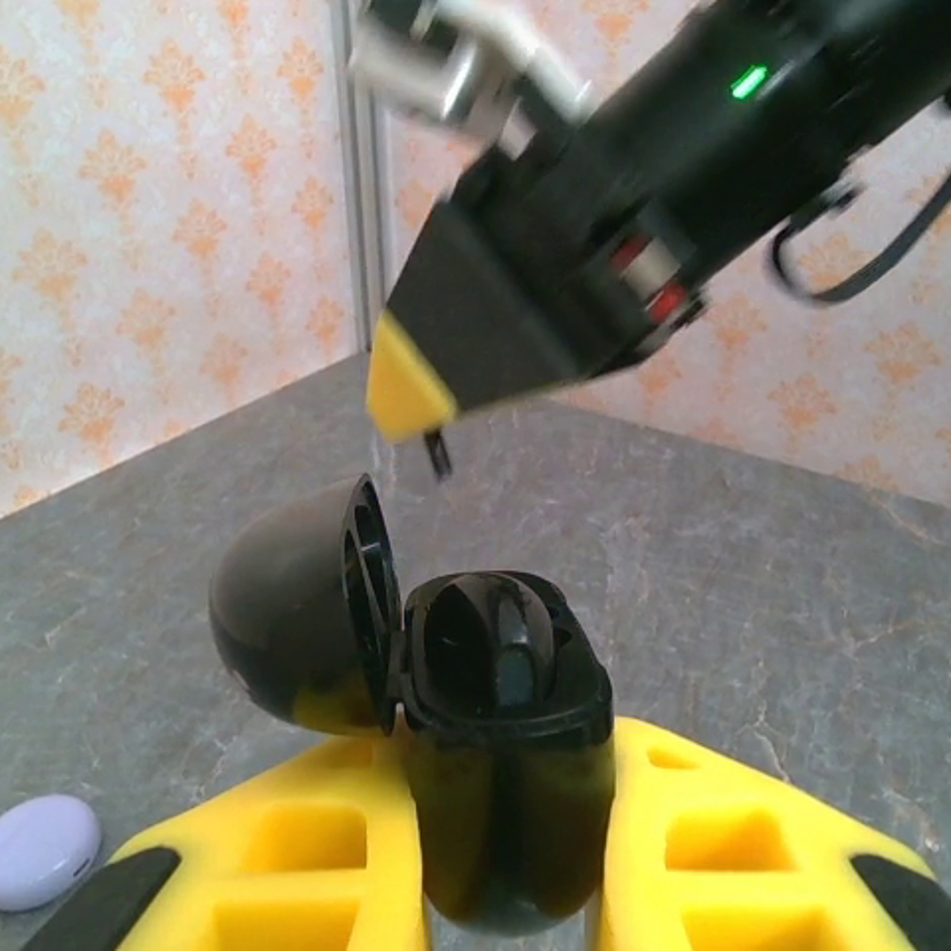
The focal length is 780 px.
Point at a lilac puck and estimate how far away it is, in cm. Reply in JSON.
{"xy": [38, 850], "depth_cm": 32.8}
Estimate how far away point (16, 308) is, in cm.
57.8
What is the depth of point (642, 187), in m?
0.193
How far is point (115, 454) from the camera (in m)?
0.679
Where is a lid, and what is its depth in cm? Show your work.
Location: (306, 595)
Edge pixels: (285, 507), (330, 731)
Span in the image = √((330 - 285)² + (731 - 507)²) = 228 px
True span ≈ 2.1 cm
Depth = focal length × true span / span in the image = 780 × 2.1 / 228 = 7.2 cm
